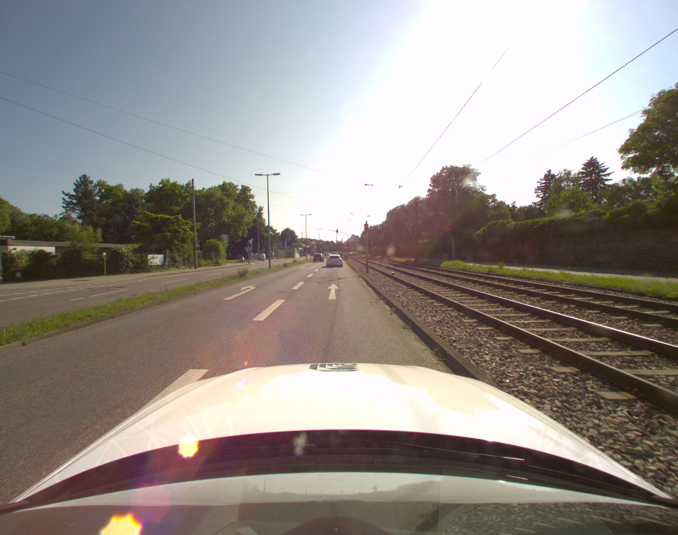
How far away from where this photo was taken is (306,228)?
54.4 meters

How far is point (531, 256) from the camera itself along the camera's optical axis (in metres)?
22.9

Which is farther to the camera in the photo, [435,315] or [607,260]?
[607,260]

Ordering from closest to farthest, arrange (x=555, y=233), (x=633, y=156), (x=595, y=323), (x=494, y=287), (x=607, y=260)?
(x=595, y=323) → (x=494, y=287) → (x=633, y=156) → (x=607, y=260) → (x=555, y=233)

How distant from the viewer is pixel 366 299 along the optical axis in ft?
31.8

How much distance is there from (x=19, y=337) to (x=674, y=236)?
22264 millimetres

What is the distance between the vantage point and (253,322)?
6.63 metres

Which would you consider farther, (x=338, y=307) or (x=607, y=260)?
(x=607, y=260)

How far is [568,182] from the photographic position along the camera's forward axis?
47.3 meters

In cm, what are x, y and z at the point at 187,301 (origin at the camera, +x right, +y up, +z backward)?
(-504, -112, -960)

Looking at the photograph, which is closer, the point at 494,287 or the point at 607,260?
the point at 494,287

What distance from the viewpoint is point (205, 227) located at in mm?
64942

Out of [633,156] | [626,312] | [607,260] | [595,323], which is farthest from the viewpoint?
[607,260]

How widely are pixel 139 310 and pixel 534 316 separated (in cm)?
992

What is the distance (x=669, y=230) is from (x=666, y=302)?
9204mm

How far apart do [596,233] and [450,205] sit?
19.4 metres

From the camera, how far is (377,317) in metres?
7.08

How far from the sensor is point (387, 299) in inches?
365

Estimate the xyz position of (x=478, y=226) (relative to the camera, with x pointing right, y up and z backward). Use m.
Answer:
(16.12, 4.75, -34.43)

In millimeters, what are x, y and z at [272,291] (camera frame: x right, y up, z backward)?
(-2734, -949, -11888)

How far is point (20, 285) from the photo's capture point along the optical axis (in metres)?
19.3

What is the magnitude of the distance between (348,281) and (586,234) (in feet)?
46.8

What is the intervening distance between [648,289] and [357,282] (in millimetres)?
9971
